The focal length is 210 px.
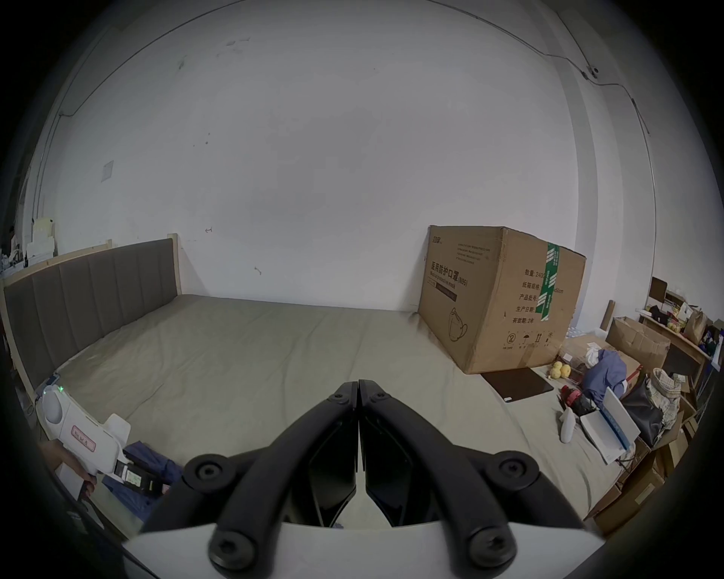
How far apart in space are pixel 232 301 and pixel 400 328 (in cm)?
89.4

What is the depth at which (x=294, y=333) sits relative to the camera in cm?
80.9

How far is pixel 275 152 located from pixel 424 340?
1.185 m

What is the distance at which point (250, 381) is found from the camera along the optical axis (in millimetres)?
502

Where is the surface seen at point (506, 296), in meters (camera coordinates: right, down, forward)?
(0.450, 0.020, 0.570)

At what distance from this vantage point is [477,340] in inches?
24.30

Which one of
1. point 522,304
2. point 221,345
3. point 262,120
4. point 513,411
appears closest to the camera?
point 513,411

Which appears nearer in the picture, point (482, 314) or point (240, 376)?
point (240, 376)

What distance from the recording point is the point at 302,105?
33.52 inches

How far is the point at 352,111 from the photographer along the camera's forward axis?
2.906 feet

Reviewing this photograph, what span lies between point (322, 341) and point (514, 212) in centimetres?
136.0

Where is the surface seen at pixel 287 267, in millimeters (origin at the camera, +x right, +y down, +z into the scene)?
(-396, -123, 1097)

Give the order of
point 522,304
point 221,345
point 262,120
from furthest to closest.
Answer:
point 262,120, point 221,345, point 522,304

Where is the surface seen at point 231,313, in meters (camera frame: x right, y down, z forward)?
(-0.620, 0.111, 0.894)

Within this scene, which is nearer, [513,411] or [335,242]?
[513,411]

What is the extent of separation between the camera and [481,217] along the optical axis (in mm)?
1097

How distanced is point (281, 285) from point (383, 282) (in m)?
0.558

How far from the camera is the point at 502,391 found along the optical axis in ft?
1.764

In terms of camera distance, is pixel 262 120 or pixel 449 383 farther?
pixel 262 120

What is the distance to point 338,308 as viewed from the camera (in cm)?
112.3

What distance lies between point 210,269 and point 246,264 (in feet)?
0.826

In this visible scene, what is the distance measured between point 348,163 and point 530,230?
4.113ft

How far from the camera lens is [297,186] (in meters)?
0.986
